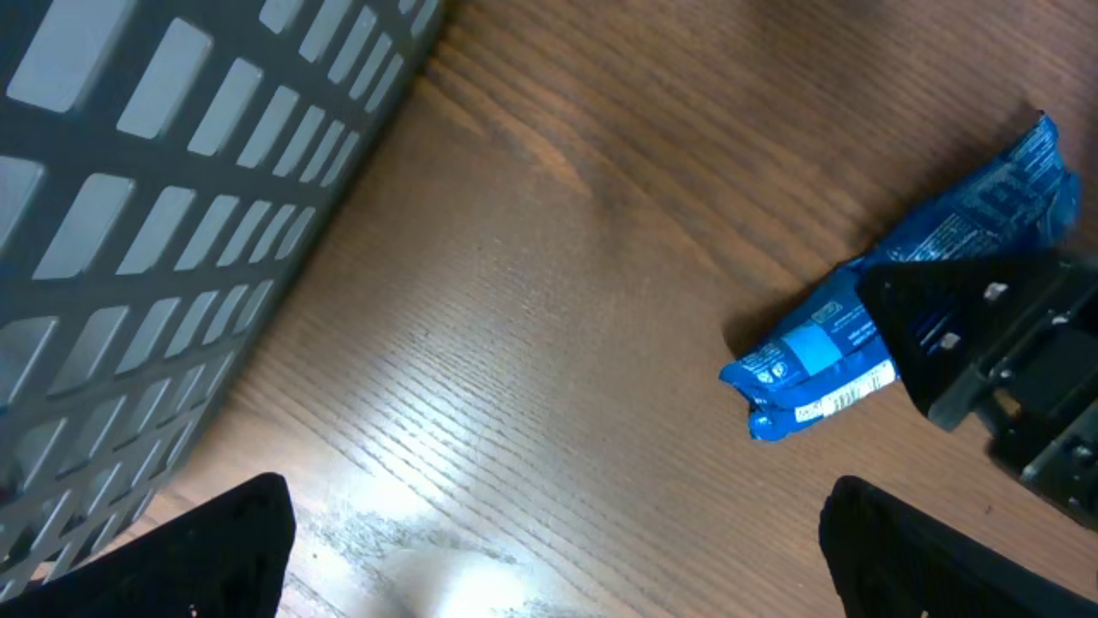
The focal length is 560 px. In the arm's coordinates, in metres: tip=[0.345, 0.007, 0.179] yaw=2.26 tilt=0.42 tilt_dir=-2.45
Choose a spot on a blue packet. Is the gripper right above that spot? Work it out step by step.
Blue packet: pixel (817, 366)
Spot straight below the gripper: (552, 361)
Offset right in the picture ≈ 0.120 m
Offset up in the picture ≈ 0.004 m
Picture right, in the arm's axes = (cos(yaw), sin(yaw)) = (cos(2.26), sin(2.26)) = (-0.636, 0.772)
Picture up, in the arm's axes = (-sin(yaw), cos(yaw)) = (-0.772, -0.636)
Move = offset right × picture right + offset up × picture up = 0.120 × (-0.636, 0.772) + 0.004 × (-0.772, -0.636) = (-0.079, 0.090) m
New position = tip + move = (0.345, 0.007) + (-0.079, 0.090) = (0.266, 0.097) m
Distance to move = √((-0.079)² + 0.090²) = 0.120 m
Lined up (within 0.02 m)? 0.120 ≥ 0.02, so no
